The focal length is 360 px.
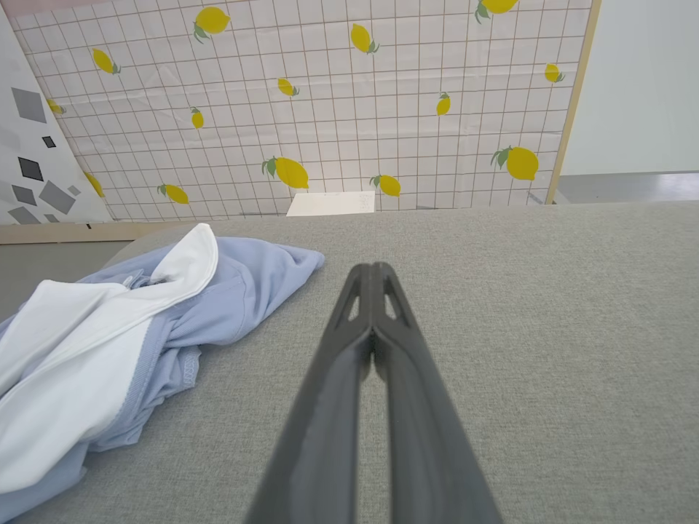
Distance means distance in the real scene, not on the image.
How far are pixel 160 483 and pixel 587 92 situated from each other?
47.62 inches

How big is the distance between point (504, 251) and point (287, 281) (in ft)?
0.695

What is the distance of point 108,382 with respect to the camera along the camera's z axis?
0.667ft

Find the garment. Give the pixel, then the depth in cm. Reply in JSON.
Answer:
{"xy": [235, 291], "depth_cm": 28.4}

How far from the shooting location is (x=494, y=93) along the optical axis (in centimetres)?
78.2

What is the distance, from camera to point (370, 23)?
715mm

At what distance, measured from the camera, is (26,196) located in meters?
1.035

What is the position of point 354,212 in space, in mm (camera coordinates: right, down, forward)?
(14, -125, 876)

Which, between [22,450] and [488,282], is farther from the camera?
[488,282]

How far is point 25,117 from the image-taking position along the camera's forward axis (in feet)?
2.881

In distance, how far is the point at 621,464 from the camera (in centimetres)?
18.8

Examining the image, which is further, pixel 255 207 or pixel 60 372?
pixel 255 207

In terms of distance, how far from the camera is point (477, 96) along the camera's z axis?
78.9 centimetres

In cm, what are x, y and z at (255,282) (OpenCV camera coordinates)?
(-8.1, 1.7, 30.9)

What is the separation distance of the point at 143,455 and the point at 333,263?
21.1 cm

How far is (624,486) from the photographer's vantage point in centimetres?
18.1

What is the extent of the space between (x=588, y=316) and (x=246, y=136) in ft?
2.757

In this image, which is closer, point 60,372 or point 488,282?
point 60,372
